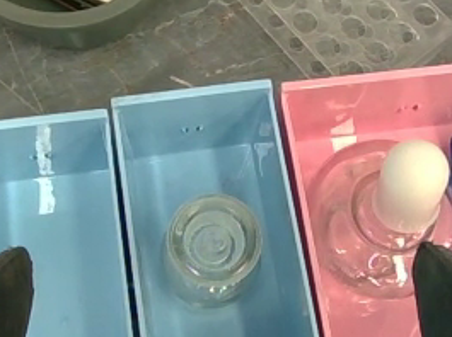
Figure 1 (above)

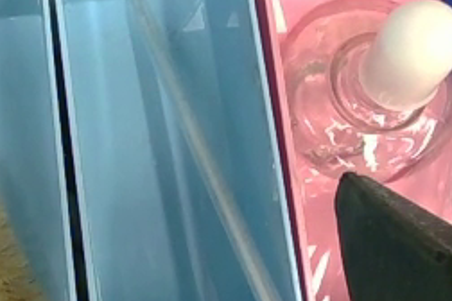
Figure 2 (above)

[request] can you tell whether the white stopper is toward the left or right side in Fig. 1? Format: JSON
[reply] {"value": "right"}
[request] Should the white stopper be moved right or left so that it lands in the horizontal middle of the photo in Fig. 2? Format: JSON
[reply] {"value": "left"}
